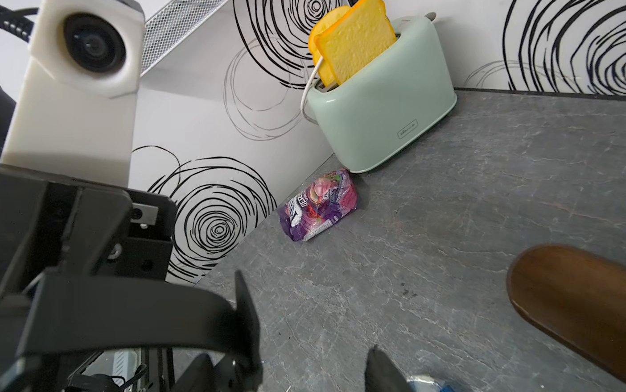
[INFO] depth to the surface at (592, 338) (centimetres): 15.4
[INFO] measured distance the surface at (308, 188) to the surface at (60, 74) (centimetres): 45.6
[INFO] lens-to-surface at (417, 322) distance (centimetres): 34.9
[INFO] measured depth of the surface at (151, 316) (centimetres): 6.8
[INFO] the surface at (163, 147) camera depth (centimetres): 58.0
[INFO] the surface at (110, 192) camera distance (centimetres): 11.9
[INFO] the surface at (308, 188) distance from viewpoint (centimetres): 55.4
